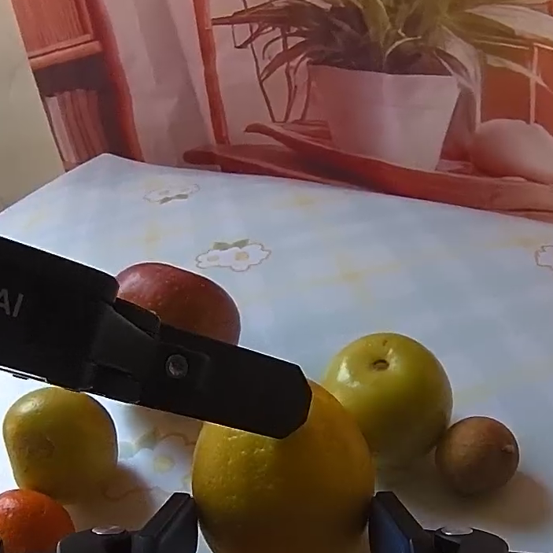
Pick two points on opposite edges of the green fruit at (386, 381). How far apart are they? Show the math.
True size: about 4.6 cm
Edge pixels: (357, 339), (433, 447)
Apparent size = sqrt((433 - 357)^2 + (447 - 339)^2) = 132 px
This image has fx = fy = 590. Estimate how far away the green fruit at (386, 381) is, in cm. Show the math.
Depth = focal length * true size / apparent size = 590 * 4.6 / 132 = 20.6 cm
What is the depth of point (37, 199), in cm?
51.9
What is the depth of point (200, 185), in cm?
45.8
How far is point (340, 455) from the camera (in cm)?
13.8
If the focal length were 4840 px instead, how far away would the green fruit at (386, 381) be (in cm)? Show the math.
Depth = focal length * true size / apparent size = 4840 * 4.6 / 132 = 168.7 cm
